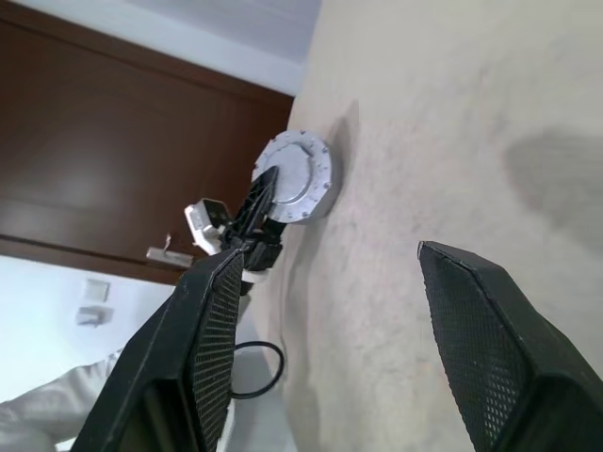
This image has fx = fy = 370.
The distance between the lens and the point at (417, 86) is 22.3 centimeters.
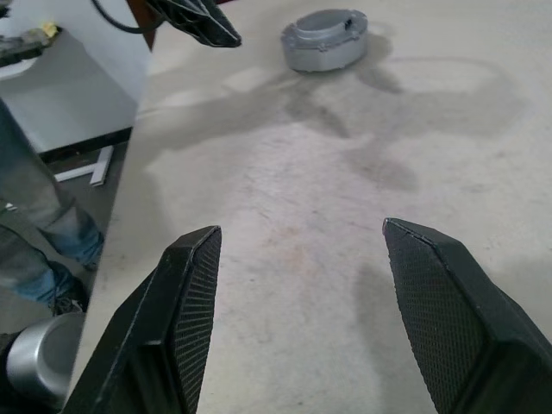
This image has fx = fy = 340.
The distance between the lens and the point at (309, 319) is 17.0 centimeters.
